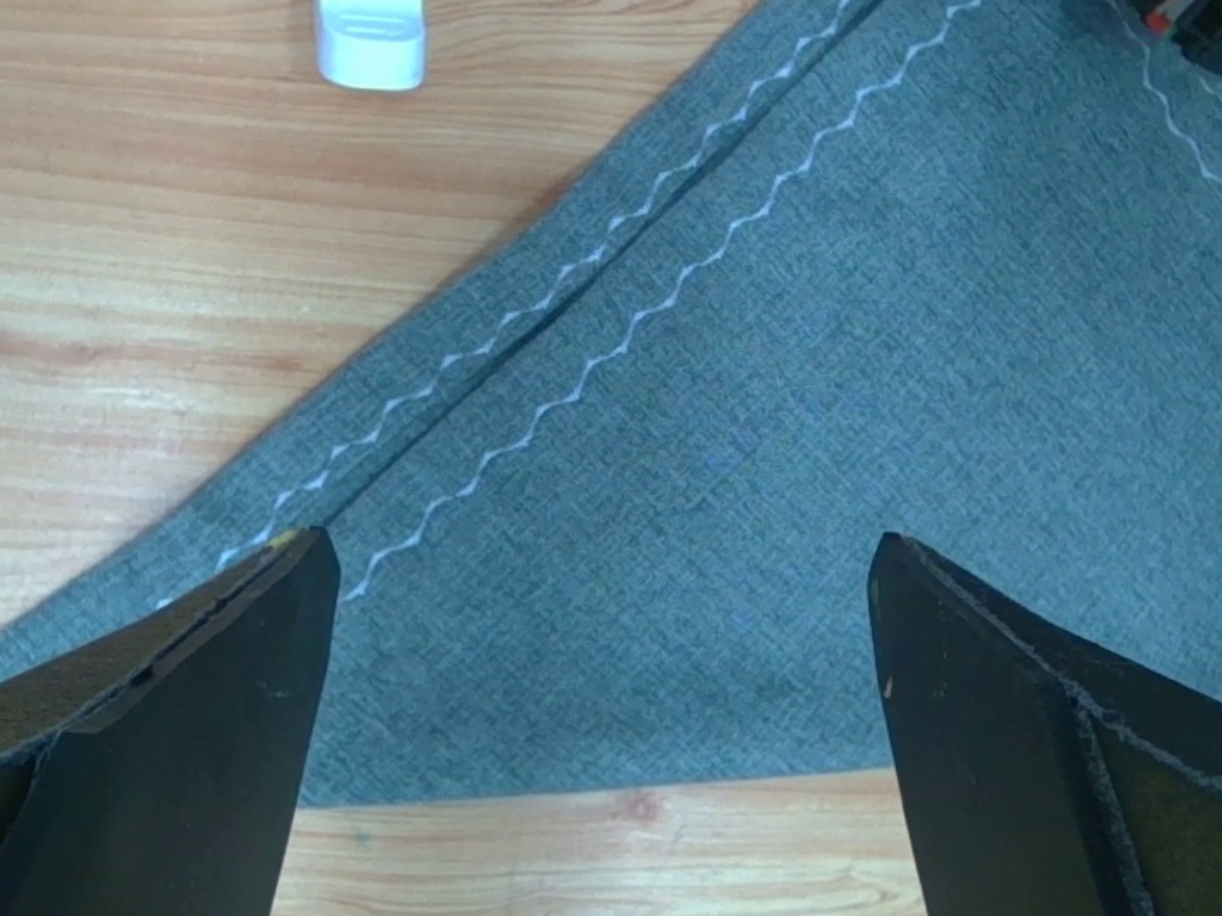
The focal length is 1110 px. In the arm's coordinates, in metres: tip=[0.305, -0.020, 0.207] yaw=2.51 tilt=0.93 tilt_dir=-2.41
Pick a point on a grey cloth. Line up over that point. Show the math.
Grey cloth: pixel (957, 293)
Where the gripper would land: (428, 495)
Error right in the image ≈ 0.185 m
Error up in the image ≈ 0.071 m
Image right, in the arm's axes = (cos(yaw), sin(yaw)) = (cos(2.51), sin(2.51)) = (-0.807, 0.590)
Image up, in the arm's axes = (-sin(yaw), cos(yaw)) = (-0.590, -0.807)
Move = error right × image right + error up × image up = 0.185 × (-0.807, 0.590) + 0.071 × (-0.590, -0.807) = (-0.191, 0.052) m
Target = tip + move = (0.305, -0.020) + (-0.191, 0.052) = (0.114, 0.032) m
Distance to move = √((-0.191)² + 0.052²) = 0.198 m
Lined up already (within 0.02 m)? 0.198 ≥ 0.02, so no
